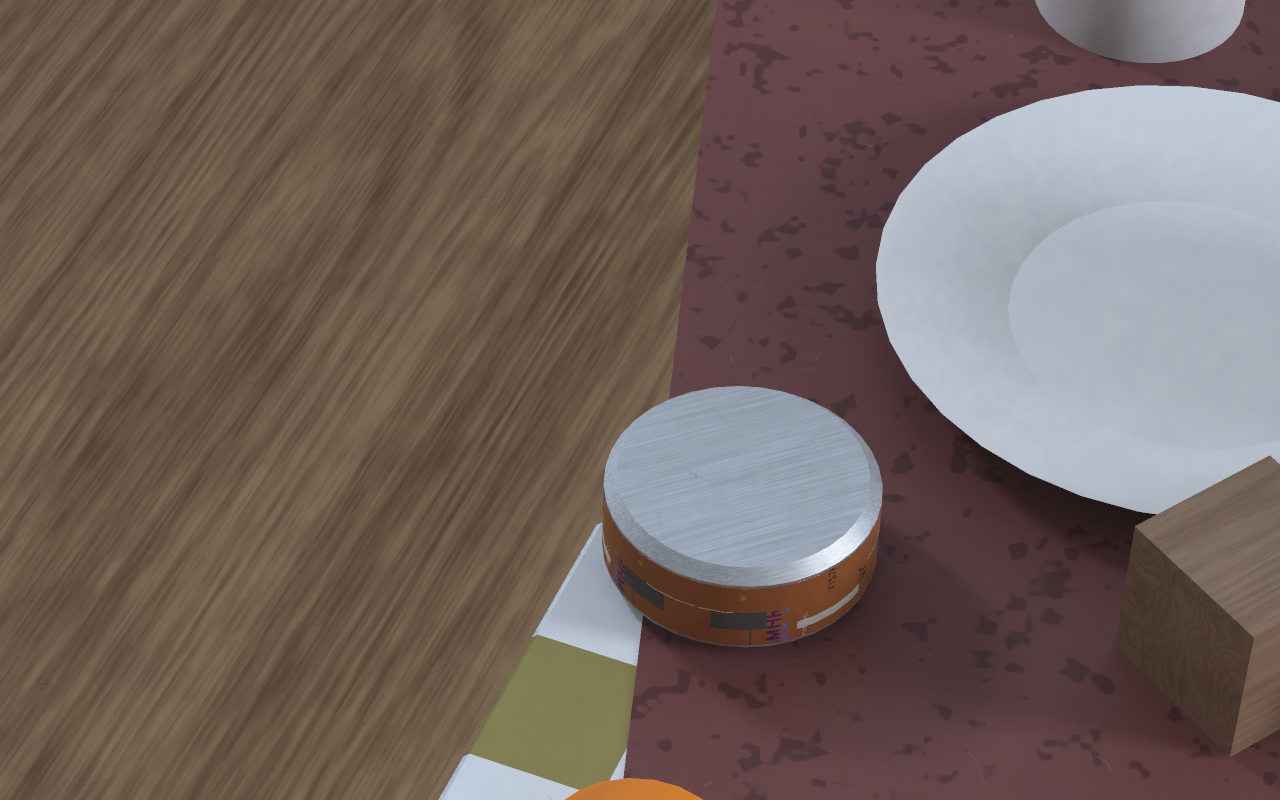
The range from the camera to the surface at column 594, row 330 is 2.5 metres.
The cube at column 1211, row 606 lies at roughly 1.1 metres from the camera.
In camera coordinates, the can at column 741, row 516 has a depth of 1.2 metres.
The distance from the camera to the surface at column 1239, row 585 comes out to 1.1 metres.
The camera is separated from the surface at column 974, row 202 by 1.3 metres.
